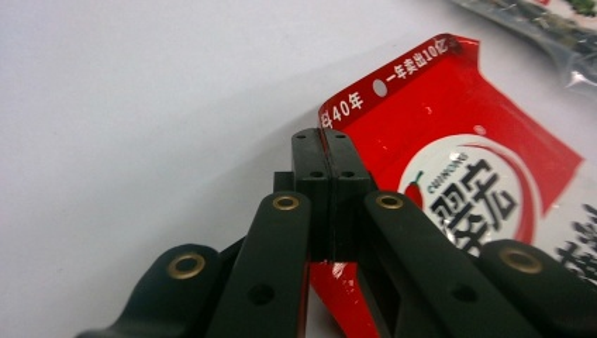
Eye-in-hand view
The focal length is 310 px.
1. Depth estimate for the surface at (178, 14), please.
0.156 m
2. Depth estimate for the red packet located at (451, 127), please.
0.145 m
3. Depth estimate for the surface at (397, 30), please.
0.178 m
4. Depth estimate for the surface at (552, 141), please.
0.158 m
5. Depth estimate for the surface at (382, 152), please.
0.130 m
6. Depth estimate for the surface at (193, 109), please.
0.134 m
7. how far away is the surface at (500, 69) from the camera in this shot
0.178 m
